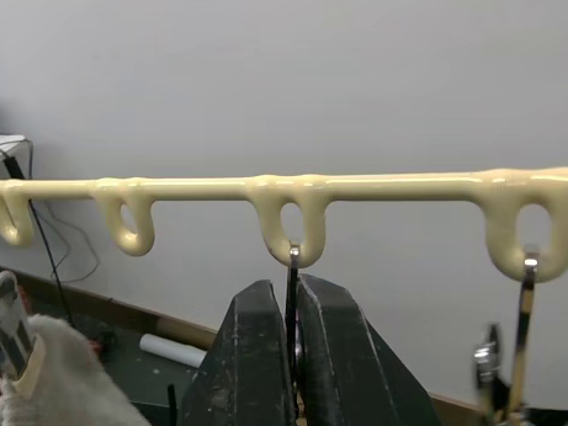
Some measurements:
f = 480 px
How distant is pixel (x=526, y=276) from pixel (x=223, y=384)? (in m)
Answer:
0.079
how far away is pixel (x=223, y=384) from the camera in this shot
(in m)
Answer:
0.066
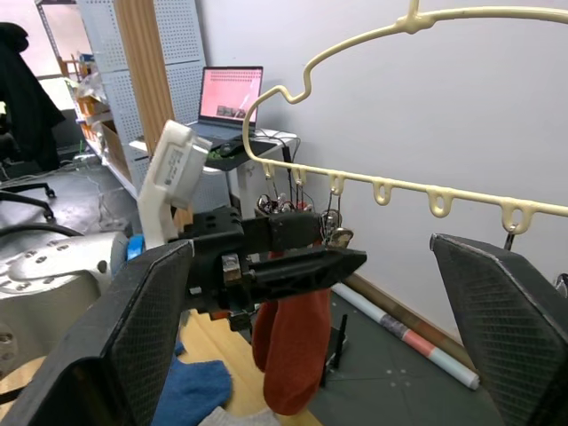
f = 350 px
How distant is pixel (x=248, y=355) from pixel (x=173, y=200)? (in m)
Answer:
0.311
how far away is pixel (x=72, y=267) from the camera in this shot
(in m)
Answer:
0.191
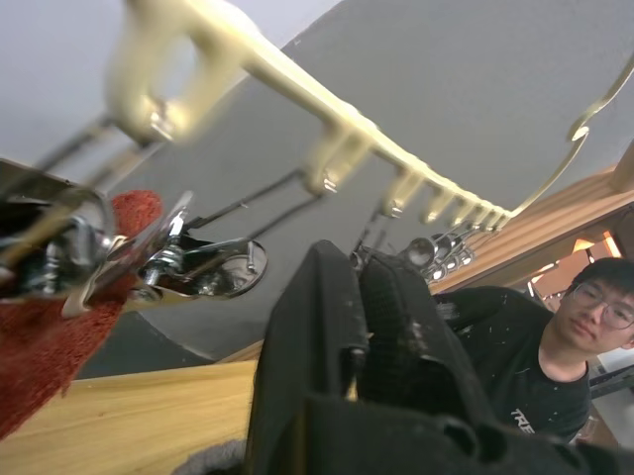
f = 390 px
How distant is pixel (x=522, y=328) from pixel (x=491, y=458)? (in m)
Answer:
0.945
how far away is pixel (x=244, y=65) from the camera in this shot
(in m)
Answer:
0.107
